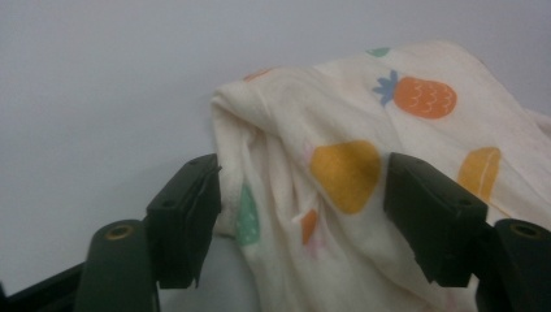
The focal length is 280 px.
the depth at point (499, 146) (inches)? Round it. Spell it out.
Four inches

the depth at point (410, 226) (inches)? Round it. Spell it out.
Three inches

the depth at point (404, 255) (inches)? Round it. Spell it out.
Three inches

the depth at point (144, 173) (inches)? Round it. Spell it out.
Five inches

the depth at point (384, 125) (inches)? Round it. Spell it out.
Four inches

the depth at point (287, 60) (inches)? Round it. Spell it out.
Six inches

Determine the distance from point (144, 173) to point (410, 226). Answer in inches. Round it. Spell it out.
Four inches

